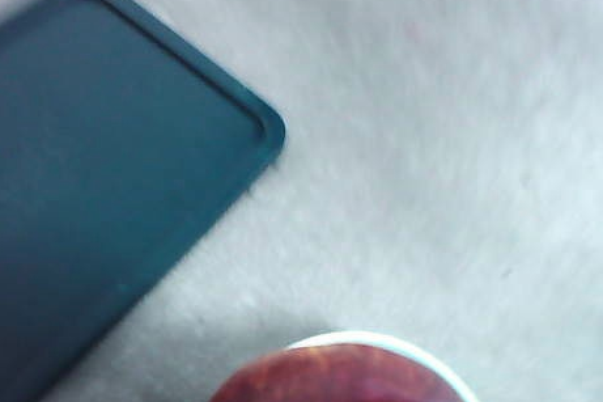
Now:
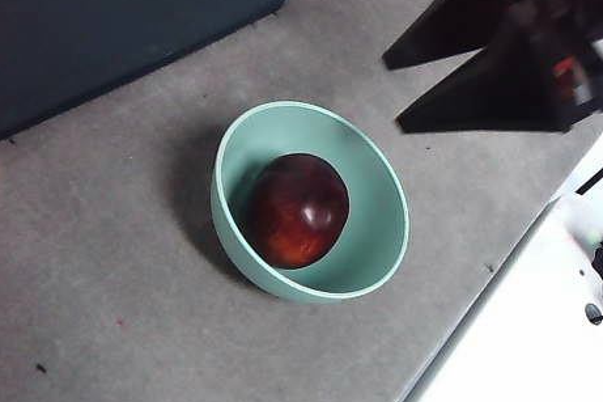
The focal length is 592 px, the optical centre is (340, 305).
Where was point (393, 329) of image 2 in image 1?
out of view
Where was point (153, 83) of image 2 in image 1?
[131, 329]
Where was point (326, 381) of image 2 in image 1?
out of view
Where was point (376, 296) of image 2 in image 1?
out of view
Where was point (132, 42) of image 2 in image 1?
[95, 286]
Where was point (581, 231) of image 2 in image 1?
out of view
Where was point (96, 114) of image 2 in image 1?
out of view
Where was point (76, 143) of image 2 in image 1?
out of view
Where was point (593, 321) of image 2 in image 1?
out of view
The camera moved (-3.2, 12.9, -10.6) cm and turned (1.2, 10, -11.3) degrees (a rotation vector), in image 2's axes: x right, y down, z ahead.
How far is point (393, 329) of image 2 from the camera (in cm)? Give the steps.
In image 1: out of view, so can't triangulate
Depth by eye: about 39.9 cm
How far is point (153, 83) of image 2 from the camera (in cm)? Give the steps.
In image 1: (131, 329)
Lens distortion: small
Corrected for the turn = (131, 329) rotated by (-1.2, -10, 11.3) degrees = (4, 288)
Shift in y = 288 - 83 = 205 px
Pixels from centre = 288 - 305 = -17 px
Depth = (focal length * move down - pixels from centre * move ahead) / shift = (592 * 12.9 - (-17) * (-10.6)) / 205 = (7636.8 - 180.2) / 205 = 7456.6 / 205 = 36.4 cm
